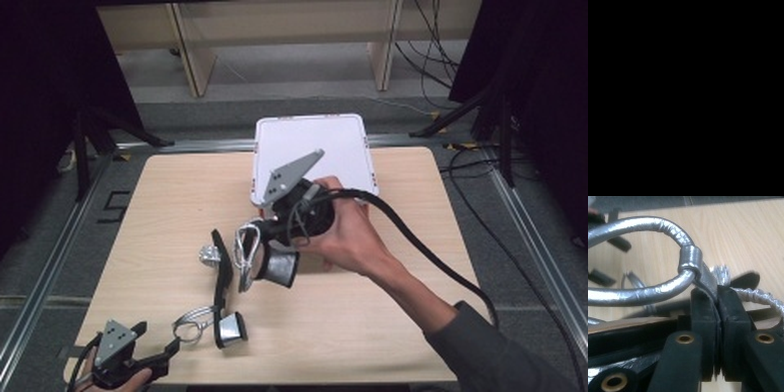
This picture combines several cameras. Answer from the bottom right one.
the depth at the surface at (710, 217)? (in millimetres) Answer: 489 mm
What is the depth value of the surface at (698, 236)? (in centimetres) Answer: 46.1 cm
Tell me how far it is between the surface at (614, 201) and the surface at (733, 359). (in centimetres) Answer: 145.4 cm
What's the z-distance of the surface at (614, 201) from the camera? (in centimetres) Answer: 133.0 cm
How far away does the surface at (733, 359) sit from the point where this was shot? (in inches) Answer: 3.2 in
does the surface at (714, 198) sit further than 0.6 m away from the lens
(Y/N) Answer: Y
